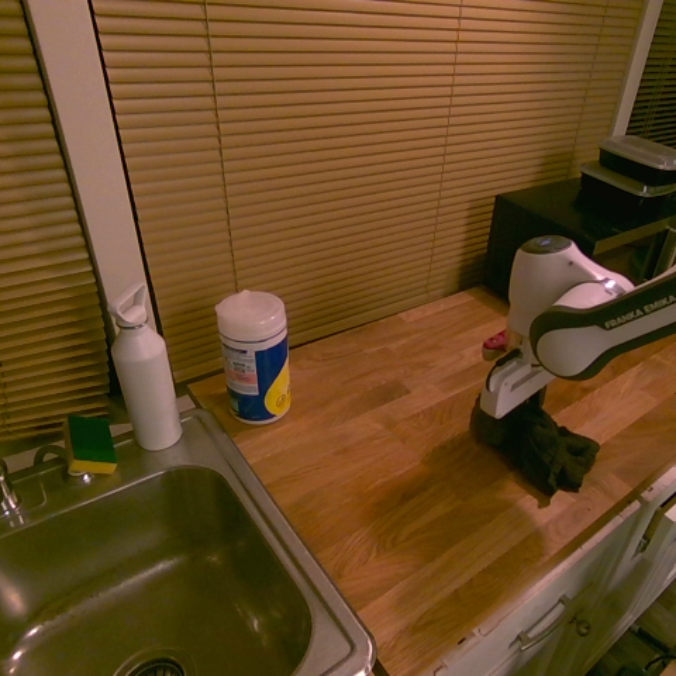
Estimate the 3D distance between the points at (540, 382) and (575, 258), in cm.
22.8
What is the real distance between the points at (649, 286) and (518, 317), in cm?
23.5
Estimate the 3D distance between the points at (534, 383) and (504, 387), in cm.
7.8
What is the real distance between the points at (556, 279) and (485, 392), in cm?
20.4
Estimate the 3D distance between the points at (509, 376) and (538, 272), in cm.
16.1
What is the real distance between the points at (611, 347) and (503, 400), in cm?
22.4
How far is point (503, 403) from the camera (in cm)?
83.8
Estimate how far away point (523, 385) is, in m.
0.856
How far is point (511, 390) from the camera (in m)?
0.840
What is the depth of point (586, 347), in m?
0.661
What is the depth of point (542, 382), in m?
0.894
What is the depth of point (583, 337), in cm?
65.9
